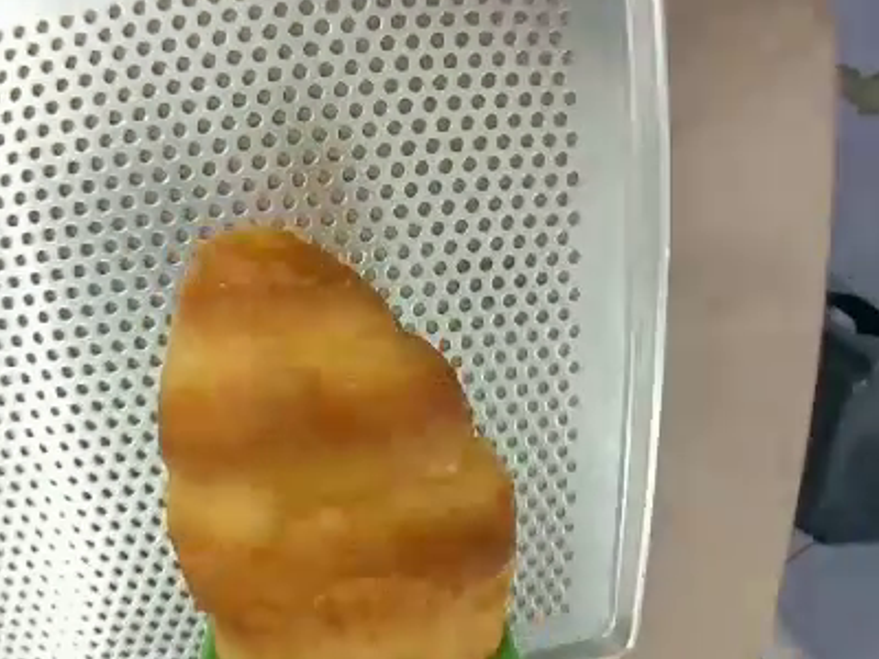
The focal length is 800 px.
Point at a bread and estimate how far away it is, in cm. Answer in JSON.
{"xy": [339, 499], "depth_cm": 10.4}
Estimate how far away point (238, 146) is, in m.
0.247
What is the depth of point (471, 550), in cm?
11.0
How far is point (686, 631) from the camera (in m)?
0.349
